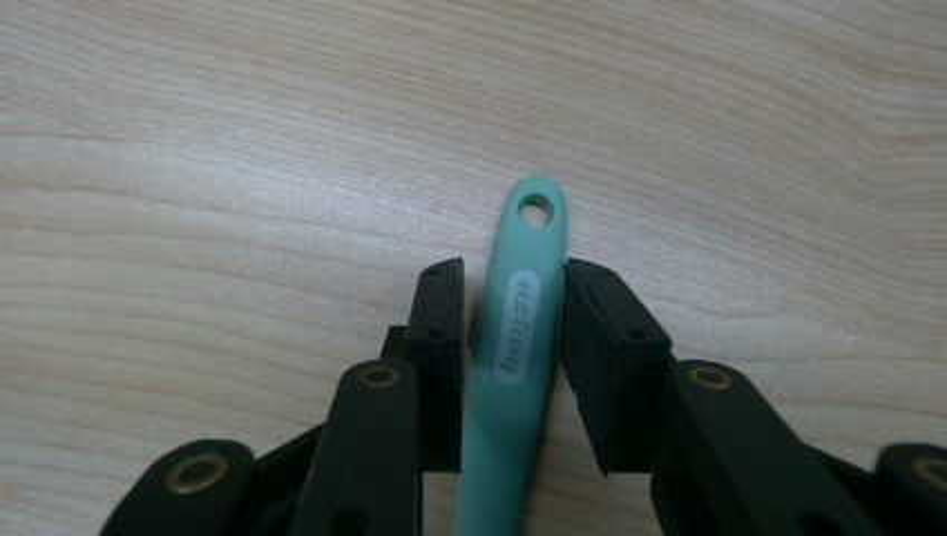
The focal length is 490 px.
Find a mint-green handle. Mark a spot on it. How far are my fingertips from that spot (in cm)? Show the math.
Where the fingertips would meet: at (510, 304), depth ≈ 11.2 cm
Mint-green handle: at (510, 369), depth ≈ 9.1 cm
Ahead = object depth − fingertip depth = 9.1 − 11.2 = -2.1 cm
Right of the fingertips ≈ -0.2 cm
Down from the fingertips ≈ 1.1 cm
Straight-line distance = √(ahead² + right² + down²) = √((-2.1)² + (-0.2)² + 1.1²) = 2.4 cm
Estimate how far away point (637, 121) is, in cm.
11.7
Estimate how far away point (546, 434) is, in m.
0.11
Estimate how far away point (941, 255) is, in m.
0.11
